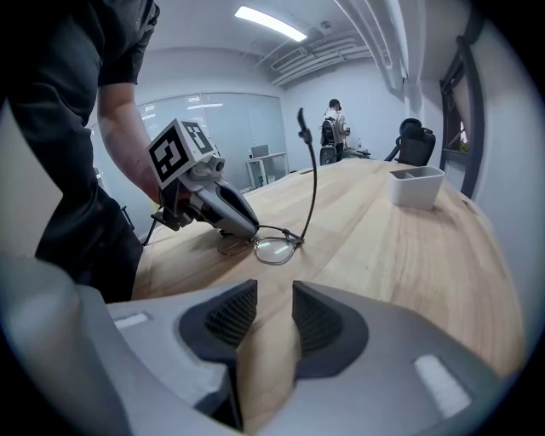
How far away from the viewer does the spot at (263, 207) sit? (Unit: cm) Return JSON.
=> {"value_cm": 32.4}
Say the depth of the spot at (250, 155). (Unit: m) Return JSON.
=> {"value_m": 2.884}
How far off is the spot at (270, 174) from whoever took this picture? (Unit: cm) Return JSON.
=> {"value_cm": 336.2}
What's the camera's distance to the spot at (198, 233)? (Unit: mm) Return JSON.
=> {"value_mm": 261}
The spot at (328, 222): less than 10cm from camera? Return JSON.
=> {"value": false}
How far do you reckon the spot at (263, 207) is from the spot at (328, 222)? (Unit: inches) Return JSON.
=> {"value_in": 6.5}
